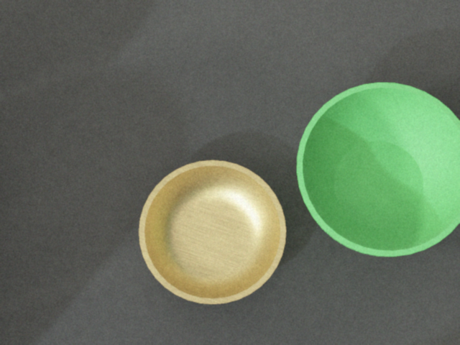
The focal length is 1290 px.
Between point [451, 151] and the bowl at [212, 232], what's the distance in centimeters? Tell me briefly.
It comes to 13.9 cm.
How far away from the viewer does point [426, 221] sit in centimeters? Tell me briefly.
Close to 71.1 cm.
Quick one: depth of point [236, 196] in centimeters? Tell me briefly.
It's 72.0 cm away.
